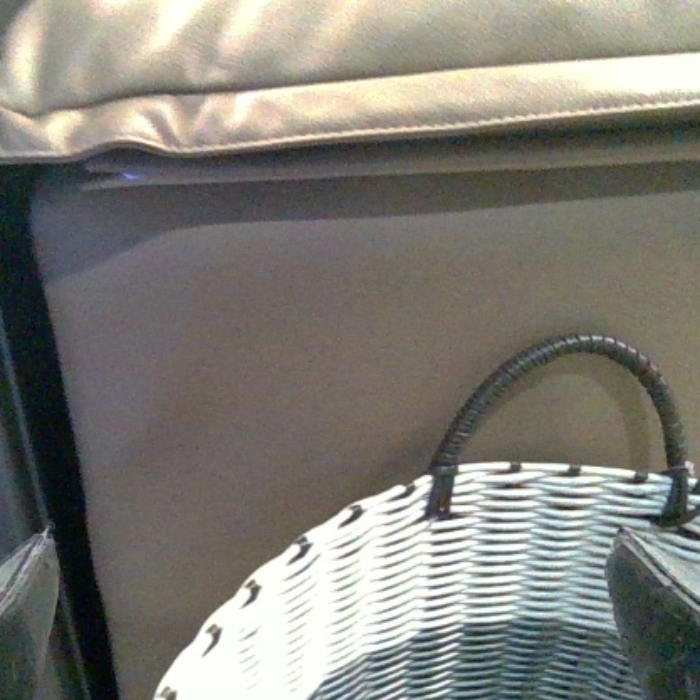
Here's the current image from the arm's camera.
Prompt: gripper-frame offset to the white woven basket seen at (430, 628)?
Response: 9.8 cm to the right; 27.0 cm down; 22.0 cm forward

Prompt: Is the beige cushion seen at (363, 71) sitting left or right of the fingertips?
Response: Right

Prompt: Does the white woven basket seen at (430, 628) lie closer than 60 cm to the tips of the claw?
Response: Yes

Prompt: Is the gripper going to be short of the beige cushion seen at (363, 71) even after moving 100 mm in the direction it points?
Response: Yes

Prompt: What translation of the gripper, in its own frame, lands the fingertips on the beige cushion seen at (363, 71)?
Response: 3.5 cm to the right; 4.8 cm up; 25.0 cm forward

